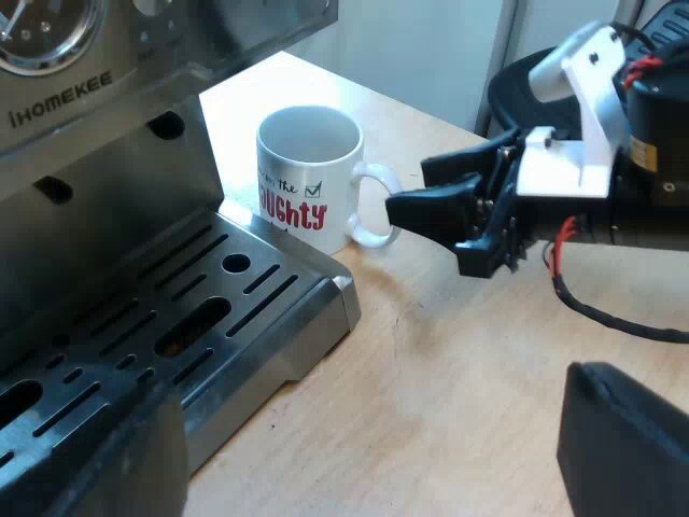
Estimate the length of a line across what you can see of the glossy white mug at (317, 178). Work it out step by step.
Actual span ≈ 9.9 cm
Endpoints: (257, 181), (386, 176)
Span in pixels = √((386 - 257)² + (181 - 176)²) = 129 px
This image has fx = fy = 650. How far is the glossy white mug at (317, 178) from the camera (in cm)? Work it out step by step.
Distance = focal length · actual span / span in pixels = 650 · 9.9 / 129 = 49.9 cm
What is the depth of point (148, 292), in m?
0.411
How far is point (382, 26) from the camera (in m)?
1.369
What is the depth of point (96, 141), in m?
0.233
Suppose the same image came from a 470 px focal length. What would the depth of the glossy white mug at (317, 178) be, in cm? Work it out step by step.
Distance = focal length · actual span / span in pixels = 470 · 9.9 / 129 = 36.1 cm
